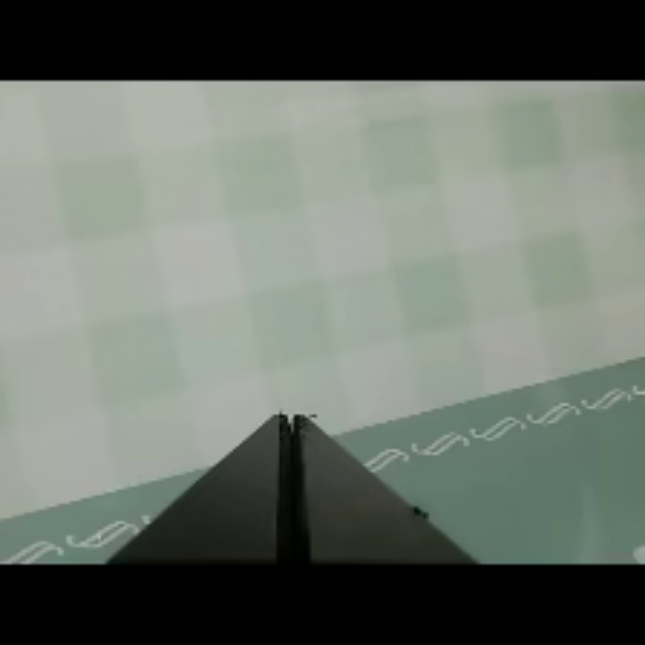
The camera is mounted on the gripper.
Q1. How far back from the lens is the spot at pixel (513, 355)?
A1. 375 millimetres

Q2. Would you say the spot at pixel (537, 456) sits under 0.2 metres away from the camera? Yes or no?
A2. No

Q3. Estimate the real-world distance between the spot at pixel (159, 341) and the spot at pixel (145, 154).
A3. 90 millimetres

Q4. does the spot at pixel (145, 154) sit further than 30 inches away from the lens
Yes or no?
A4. No

